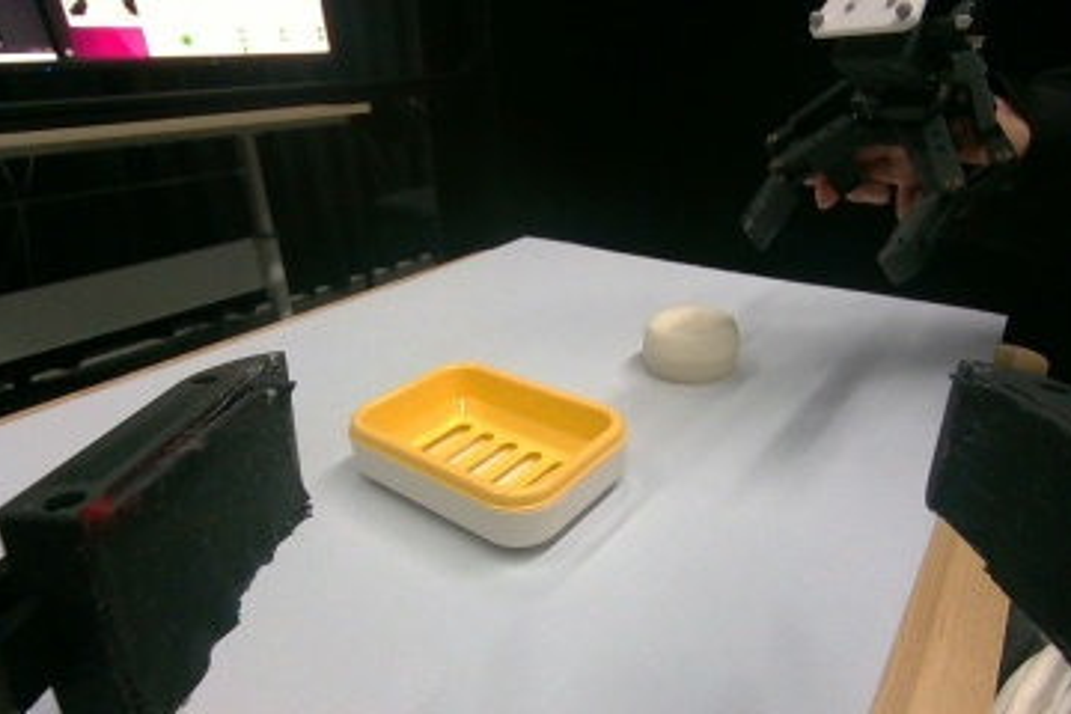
Measure the width of the white soap bar at pixel 691,334 from the image. (Unit: m) Just the number.
0.062
Report the depth value at the white soap bar at pixel 691,334. (Unit: m) Just the number.
0.432
